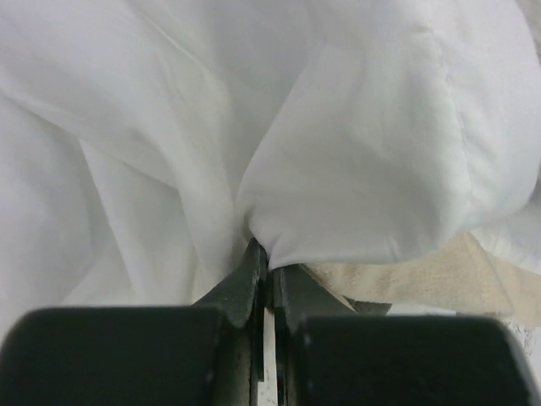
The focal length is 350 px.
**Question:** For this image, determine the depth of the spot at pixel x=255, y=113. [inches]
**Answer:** 7.2

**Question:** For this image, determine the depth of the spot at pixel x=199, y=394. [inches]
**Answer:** 1.2

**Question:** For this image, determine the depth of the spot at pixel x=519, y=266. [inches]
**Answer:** 8.7

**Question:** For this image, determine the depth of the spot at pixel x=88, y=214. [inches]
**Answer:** 7.8

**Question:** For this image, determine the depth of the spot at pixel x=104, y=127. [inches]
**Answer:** 6.9

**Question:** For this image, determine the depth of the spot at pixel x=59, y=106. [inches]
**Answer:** 7.0

